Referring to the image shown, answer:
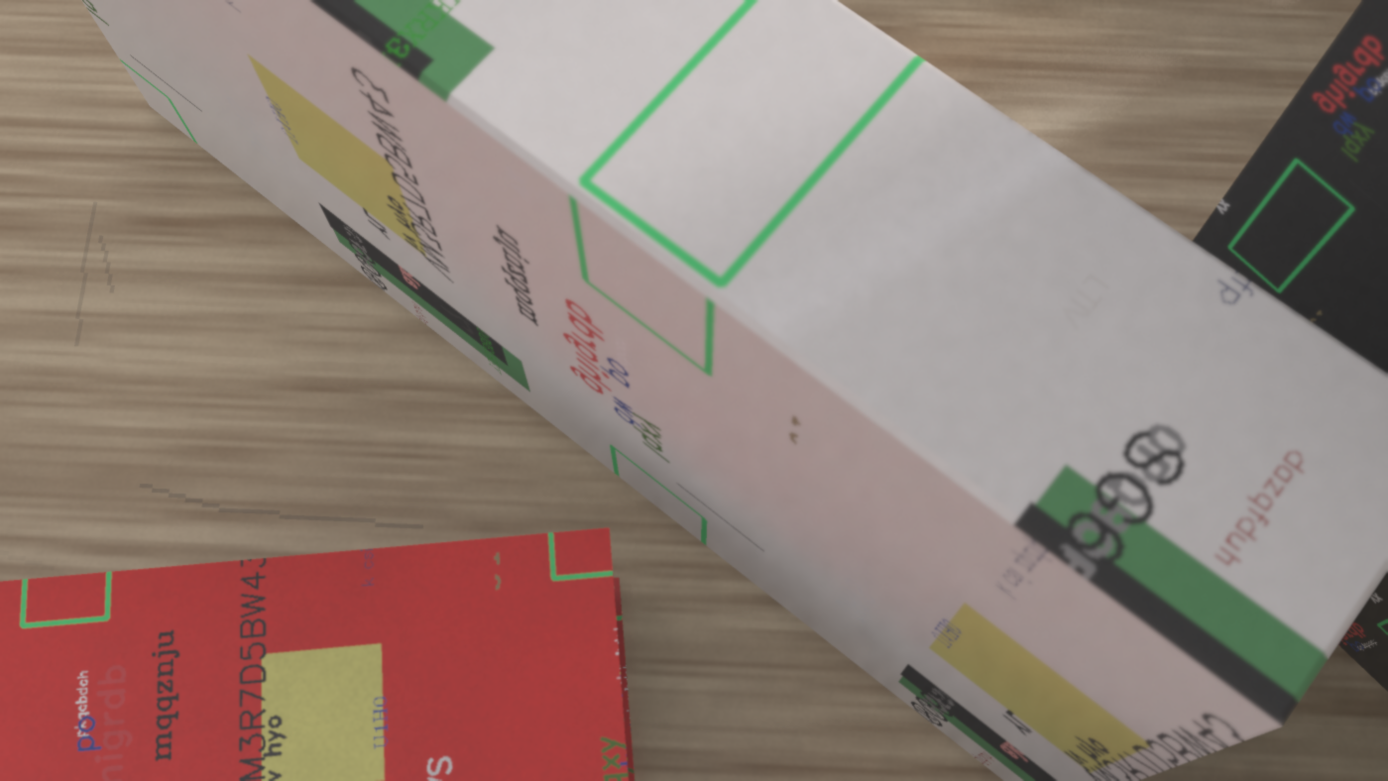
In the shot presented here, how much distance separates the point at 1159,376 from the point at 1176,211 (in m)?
0.127

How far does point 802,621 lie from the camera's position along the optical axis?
0.801 feet

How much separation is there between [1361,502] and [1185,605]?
0.020m

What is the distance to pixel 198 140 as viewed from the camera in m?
0.268

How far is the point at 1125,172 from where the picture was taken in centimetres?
27.1

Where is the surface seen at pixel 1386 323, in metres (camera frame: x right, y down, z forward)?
(0.080, -0.008, 0.179)

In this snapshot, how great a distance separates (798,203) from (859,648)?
9.5 centimetres

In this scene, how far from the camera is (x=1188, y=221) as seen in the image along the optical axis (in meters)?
0.268

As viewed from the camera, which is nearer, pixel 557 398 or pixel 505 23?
pixel 505 23

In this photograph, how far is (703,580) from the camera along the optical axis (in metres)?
0.246

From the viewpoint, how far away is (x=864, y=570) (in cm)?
19.5

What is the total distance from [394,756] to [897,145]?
0.106m

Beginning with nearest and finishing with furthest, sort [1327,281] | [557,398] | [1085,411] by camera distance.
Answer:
[1085,411], [1327,281], [557,398]

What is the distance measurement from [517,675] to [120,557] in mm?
78

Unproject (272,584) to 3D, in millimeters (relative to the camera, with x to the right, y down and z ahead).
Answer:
(-58, 27, 214)

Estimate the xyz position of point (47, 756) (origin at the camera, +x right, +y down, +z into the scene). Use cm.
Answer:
(-8.6, 4.9, 20.6)

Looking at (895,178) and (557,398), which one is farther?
(557,398)

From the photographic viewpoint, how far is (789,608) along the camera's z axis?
9.53 inches

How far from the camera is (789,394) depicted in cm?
16.1

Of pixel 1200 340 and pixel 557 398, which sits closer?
pixel 1200 340

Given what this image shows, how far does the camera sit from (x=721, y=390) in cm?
17.6

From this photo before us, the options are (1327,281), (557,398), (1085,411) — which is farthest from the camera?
(557,398)

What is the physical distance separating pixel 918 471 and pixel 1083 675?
0.034 metres
